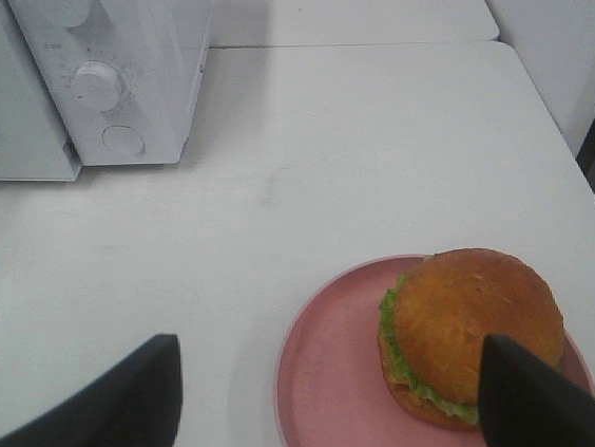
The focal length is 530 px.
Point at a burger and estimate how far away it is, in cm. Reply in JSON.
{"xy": [469, 322], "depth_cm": 29.4}
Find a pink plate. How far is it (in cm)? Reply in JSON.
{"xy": [332, 402], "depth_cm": 36.4}
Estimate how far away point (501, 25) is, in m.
0.73
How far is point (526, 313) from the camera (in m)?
0.30
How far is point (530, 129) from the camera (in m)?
0.58
